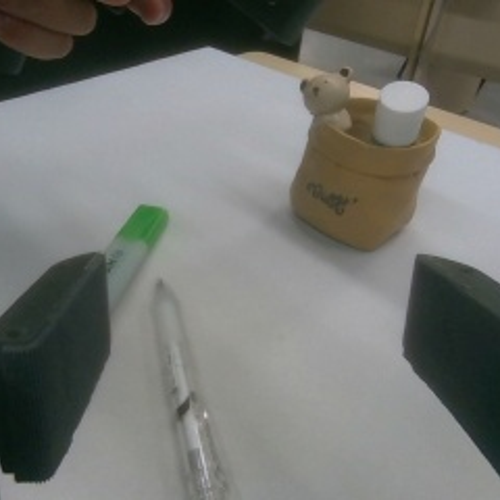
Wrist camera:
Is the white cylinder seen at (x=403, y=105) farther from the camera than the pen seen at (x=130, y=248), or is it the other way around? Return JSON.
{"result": "pen"}

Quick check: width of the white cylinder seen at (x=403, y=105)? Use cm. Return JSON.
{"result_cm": 2.4}

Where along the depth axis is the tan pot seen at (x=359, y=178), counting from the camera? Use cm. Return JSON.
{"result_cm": 27.3}

